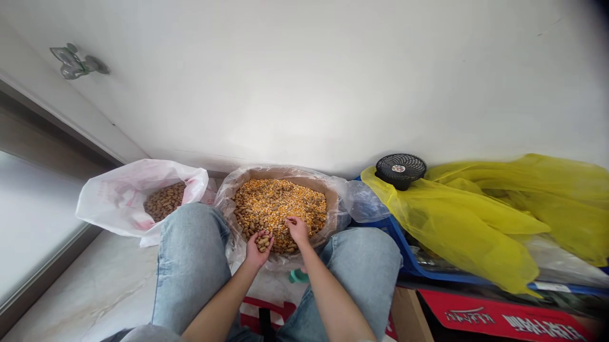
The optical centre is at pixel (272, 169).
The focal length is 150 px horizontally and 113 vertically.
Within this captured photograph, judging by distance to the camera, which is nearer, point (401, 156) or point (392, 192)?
point (392, 192)

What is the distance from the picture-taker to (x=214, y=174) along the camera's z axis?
95.6 cm

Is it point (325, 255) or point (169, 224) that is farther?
point (325, 255)

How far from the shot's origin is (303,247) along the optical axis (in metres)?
0.404

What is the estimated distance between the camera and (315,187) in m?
0.746

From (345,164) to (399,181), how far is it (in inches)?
8.30

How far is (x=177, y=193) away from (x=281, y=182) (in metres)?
0.548

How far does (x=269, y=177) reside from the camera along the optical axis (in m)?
0.769

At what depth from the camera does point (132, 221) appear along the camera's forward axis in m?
0.522

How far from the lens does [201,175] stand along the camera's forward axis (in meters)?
0.632

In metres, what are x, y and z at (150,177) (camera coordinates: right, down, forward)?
(-0.511, 0.042, 0.629)

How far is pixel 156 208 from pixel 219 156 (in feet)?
1.500

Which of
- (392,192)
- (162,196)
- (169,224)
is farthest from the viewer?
(162,196)

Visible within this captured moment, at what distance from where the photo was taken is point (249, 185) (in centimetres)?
76.1

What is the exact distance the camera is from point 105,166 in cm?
69.7

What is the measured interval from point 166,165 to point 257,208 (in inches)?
17.44

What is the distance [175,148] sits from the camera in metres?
0.712

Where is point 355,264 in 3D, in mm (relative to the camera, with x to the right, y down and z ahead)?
(184, 279, 332)

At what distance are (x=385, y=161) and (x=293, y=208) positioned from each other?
0.441 metres

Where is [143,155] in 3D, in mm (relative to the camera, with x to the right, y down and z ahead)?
(-668, -96, 782)

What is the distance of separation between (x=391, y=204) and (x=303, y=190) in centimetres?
38.1

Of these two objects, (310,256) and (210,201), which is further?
(210,201)

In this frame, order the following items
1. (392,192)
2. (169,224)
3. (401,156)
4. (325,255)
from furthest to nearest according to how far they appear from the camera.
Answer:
(401,156), (392,192), (325,255), (169,224)
